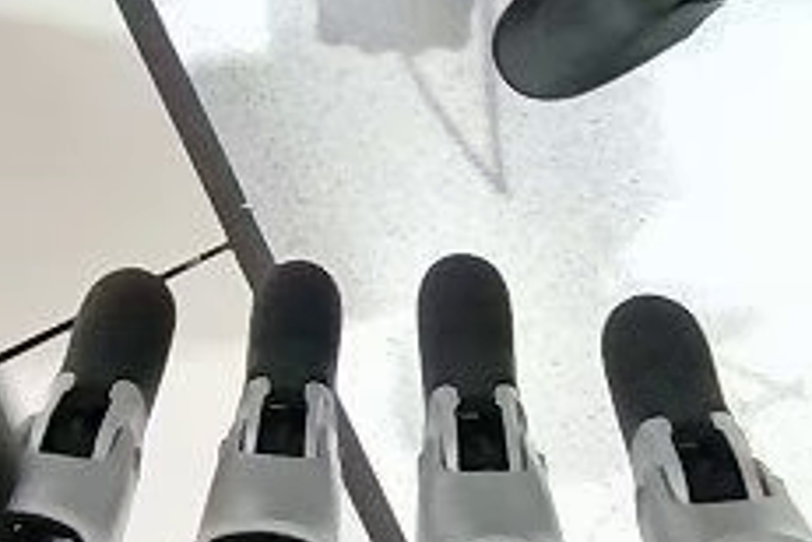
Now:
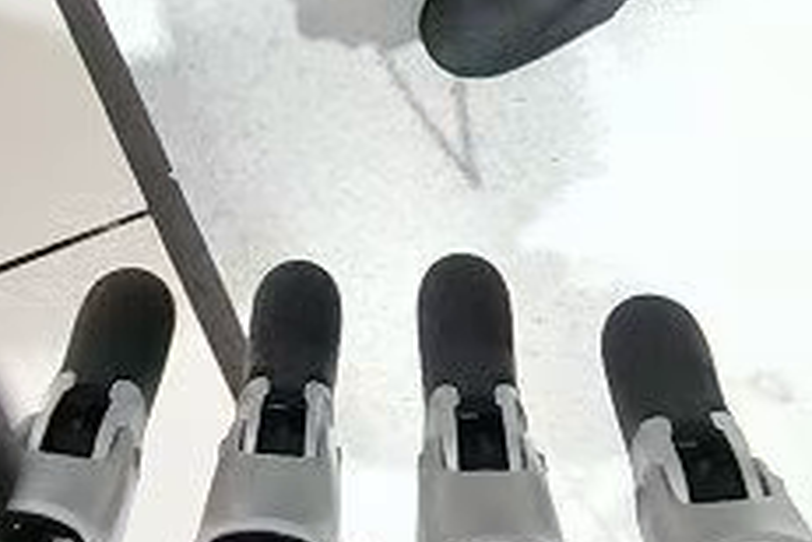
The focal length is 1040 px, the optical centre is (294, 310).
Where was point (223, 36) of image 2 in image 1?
[293, 66]
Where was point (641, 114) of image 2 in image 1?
[722, 131]
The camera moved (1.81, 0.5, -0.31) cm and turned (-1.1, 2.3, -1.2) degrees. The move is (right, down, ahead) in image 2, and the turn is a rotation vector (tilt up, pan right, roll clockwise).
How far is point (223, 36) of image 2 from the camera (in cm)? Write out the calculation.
Same point in image 1: (293, 66)
Lens distortion: small
Without the rotation = (293, 66) rotated by (1.1, -2.3, 1.2) degrees = (256, 44)
Shift in x = 256 - 223 = 33 px
Pixels from centre = 256 - 294 = -38 px
Depth = (focal length * move right - pixels from centre * move ahead) / shift = (1040 * 1.81 - (-38) * (-0.31)) / 33 = (1882.4 - 11.78) / 33 = 1870.62 / 33 = 56.7 cm
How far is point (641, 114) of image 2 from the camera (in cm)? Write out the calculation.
Same point in image 1: (722, 131)
Lens distortion: small
Without the rotation = (722, 131) rotated by (1.1, -2.3, 1.2) degrees = (679, 122)
Shift in x = 679 - 641 = 38 px
Pixels from centre = 679 - 294 = 385 px
Depth = (focal length * move right - pixels from centre * move ahead) / shift = (1040 * 1.81 - 385 * (-0.31)) / 38 = (1882.4 - (-119.35)) / 38 = 2001.75 / 38 = 52.7 cm
